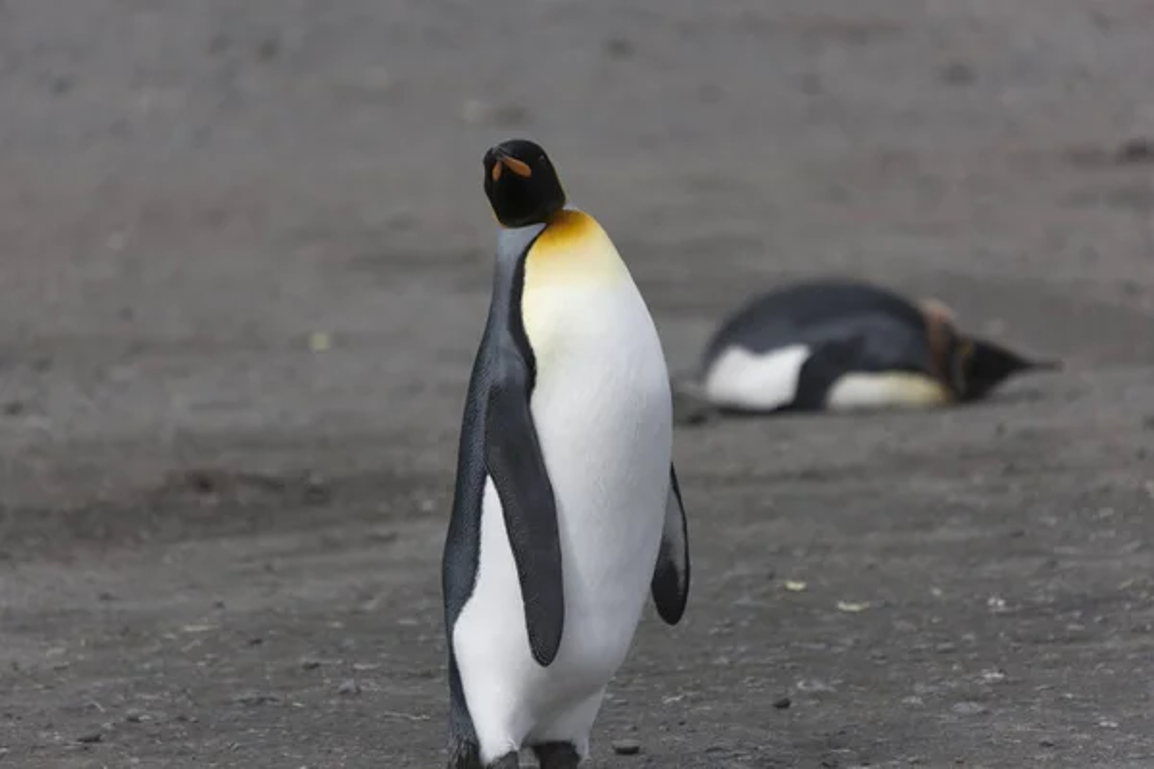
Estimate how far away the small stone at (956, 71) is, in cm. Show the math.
Edge pixels: (940, 73), (975, 73)
Actual size ≈ 20.4 cm
Size in pixels = 975 - 940 = 35 px
Focal length ≈ 4730 px
Depth = focal length · actual size / size in pixels = 4730 · 20.4 / 35 = 2756.9 cm
